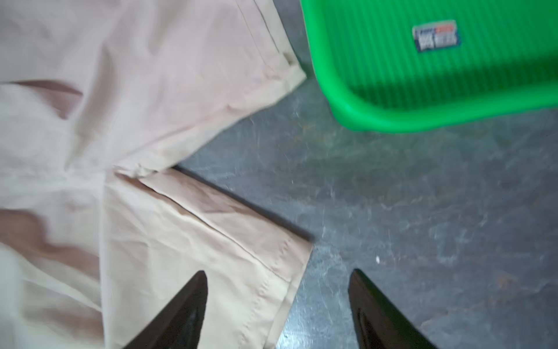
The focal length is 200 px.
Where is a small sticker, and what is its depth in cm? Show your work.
Pixel: (436, 36)
Endpoints: (414, 39), (456, 32)
Apparent size = √((456 - 414)² + (39 - 32)²) = 43 px
True size ≈ 5.6 cm
Distance from the camera = focal length · true size / apparent size = 200 · 5.6 / 43 = 26.0 cm
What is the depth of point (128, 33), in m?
0.284
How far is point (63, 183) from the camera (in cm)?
24.3
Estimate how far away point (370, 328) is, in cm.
7.7
